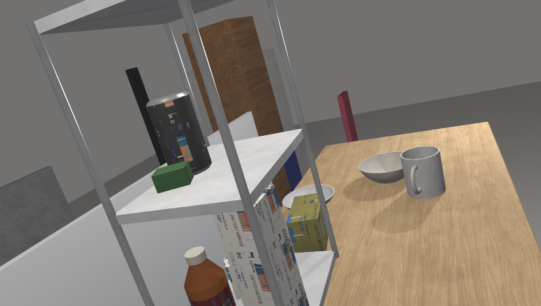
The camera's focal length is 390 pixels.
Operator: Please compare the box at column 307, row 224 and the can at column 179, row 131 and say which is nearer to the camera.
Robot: the can
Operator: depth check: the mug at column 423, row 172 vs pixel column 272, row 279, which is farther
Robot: the mug at column 423, row 172
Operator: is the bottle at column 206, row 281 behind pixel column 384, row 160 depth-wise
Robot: no
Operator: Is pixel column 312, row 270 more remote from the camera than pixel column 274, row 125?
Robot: no
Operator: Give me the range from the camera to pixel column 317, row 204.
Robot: 83.1 centimetres
